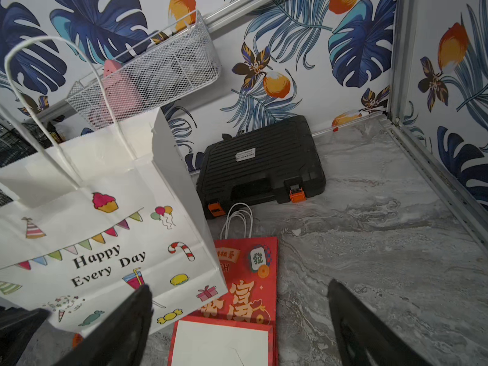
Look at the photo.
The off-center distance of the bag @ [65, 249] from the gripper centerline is 7.7 inches to the left.
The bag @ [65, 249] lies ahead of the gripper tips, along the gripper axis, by 4.1 inches.
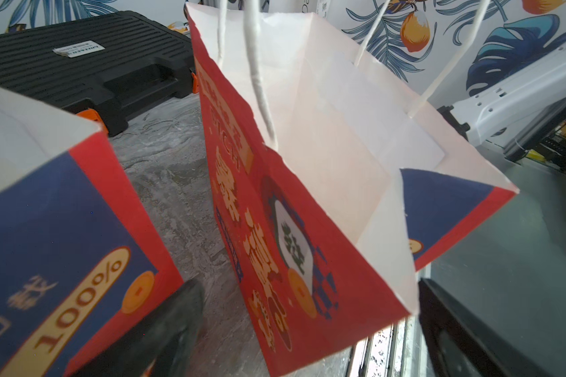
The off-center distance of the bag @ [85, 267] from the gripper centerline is 3.7 inches to the left.
